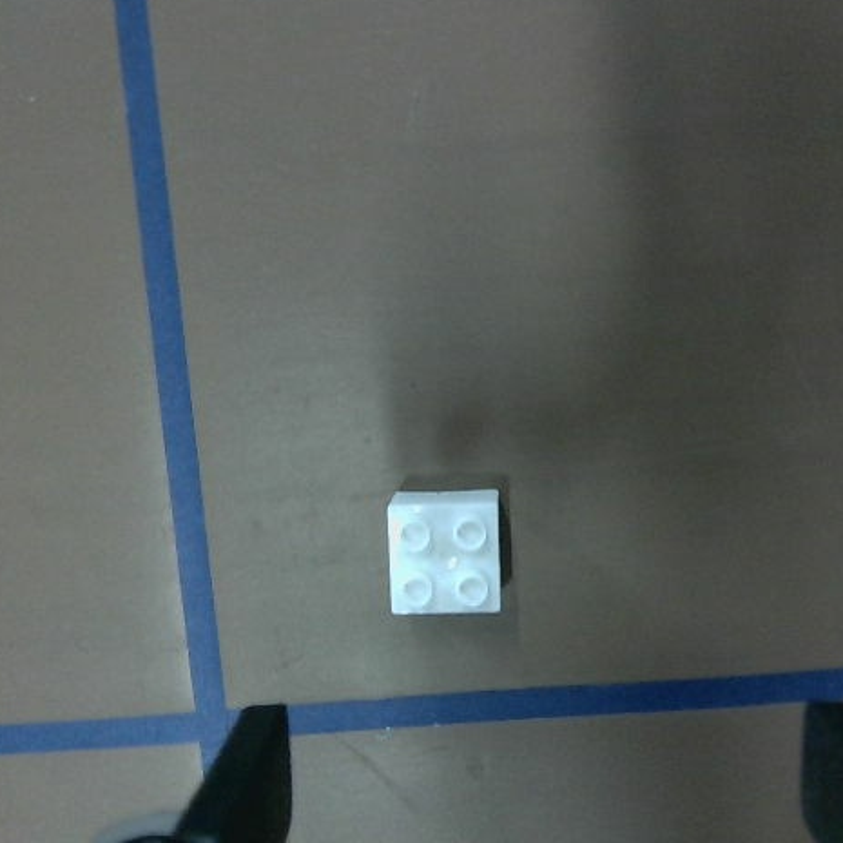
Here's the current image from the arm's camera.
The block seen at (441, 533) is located 8.9 centimeters from the end effector's fingertips.
